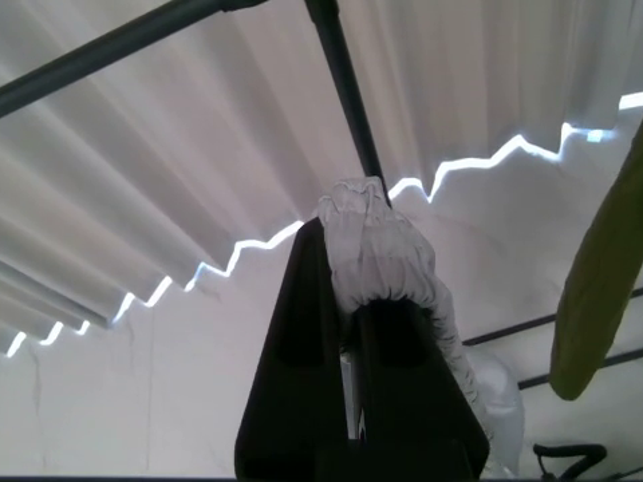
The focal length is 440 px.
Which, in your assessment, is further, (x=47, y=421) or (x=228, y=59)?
(x=47, y=421)

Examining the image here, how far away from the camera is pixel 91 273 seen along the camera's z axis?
1.517m

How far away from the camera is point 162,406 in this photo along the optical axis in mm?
1430

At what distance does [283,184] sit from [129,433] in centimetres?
98.4

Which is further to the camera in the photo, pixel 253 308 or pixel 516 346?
pixel 253 308

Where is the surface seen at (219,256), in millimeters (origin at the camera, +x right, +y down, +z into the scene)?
(-388, 57, 1617)

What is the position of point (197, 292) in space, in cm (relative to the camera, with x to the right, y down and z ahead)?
(-47.8, 19.8, 164.4)

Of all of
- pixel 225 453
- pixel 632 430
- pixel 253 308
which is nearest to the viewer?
pixel 632 430

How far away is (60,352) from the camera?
1.697 m

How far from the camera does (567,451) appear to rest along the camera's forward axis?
1.040 m

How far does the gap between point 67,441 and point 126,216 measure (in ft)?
2.777

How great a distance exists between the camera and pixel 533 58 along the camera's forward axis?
1231 millimetres

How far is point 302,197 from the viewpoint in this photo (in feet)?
4.837

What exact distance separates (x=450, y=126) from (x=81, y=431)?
163.1 cm

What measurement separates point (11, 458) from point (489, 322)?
171.9cm

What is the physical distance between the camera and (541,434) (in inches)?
42.44

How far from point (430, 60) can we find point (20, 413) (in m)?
1.905

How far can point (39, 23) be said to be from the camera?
88.4 centimetres

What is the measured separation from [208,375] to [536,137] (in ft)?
4.379

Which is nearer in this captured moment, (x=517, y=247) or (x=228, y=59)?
(x=228, y=59)

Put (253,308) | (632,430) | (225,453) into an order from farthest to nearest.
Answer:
(253,308), (225,453), (632,430)

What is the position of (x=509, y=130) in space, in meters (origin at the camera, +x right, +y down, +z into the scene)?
(0.609, -0.360, 1.444)

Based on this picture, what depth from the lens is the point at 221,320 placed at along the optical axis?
1541 millimetres
